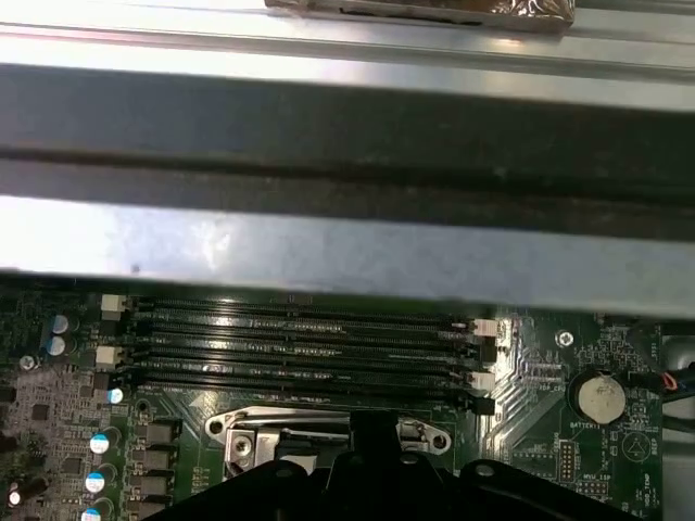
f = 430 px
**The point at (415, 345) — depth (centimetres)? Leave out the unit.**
18.3

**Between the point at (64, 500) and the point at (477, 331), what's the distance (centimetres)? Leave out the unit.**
18.3

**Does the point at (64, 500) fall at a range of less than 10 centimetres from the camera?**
no

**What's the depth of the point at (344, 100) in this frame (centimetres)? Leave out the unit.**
3.9

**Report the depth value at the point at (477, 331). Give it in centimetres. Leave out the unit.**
17.0

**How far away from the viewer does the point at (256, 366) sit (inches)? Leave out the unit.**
7.2

